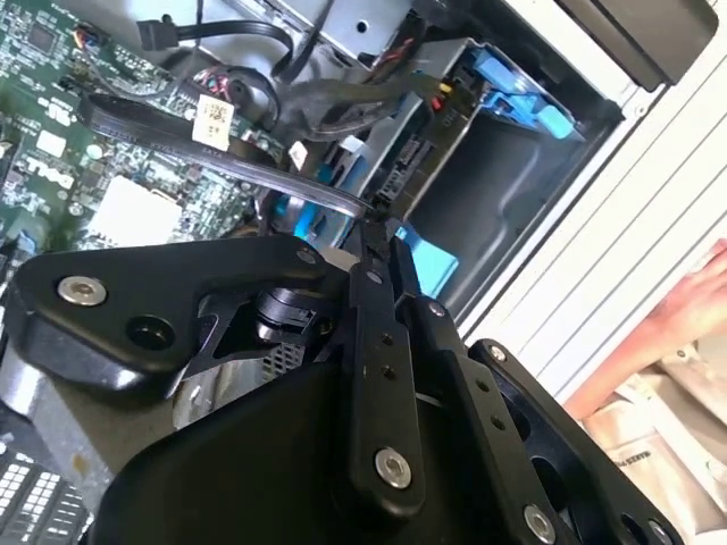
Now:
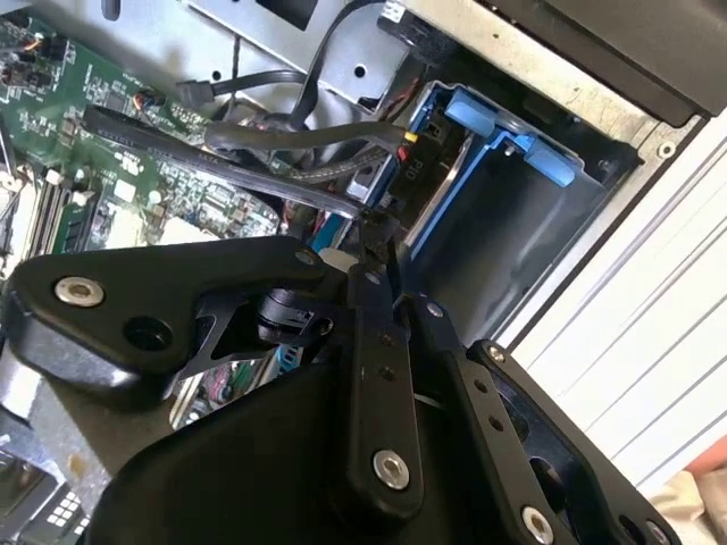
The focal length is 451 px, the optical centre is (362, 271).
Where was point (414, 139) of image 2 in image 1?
[448, 90]
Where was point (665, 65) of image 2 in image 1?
[648, 40]
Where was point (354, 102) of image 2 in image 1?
[354, 58]
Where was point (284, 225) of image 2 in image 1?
[245, 184]
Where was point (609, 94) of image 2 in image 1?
[606, 59]
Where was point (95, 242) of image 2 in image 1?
[9, 203]
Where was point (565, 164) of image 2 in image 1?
[563, 119]
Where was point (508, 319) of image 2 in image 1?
[506, 254]
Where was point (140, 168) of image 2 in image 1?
[72, 118]
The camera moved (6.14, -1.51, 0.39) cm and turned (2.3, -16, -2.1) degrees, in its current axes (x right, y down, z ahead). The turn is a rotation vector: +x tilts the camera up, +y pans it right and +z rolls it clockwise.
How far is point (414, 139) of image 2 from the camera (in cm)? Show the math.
Match in image 1: (448, 90)
Lens distortion: small
With the camera's turn undone = (448, 90) rotated by (-2.3, 16, 2.1) degrees = (594, 100)
Shift in x = 594 - 414 = 180 px
Pixels from centre = 594 - 362 = 232 px
Depth = (focal length · move right - pixels from centre · move ahead) / shift = (451 · 6.14 - 232 · 0.39) / 180 = (2769.14 - 90.48) / 180 = 2678.66 / 180 = 14.9 cm
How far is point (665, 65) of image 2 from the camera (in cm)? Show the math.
Match in image 1: (648, 40)
Lens distortion: small
With the camera's turn undone = (648, 40) rotated by (-2.3, 16, 2.1) degrees = (870, 20)
Shift in x = 870 - 665 = 205 px
Pixels from centre = 870 - 362 = 508 px
Depth = (focal length · move right - pixels from centre · move ahead) / shift = (451 · 6.14 - 508 · 0.39) / 205 = (2769.14 - 198.12) / 205 = 2571.02 / 205 = 12.5 cm
